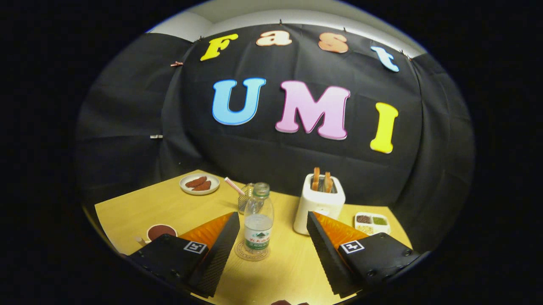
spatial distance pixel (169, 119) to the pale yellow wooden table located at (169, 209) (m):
0.83
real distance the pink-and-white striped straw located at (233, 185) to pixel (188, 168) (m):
0.68
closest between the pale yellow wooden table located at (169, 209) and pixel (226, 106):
pale yellow wooden table located at (169, 209)
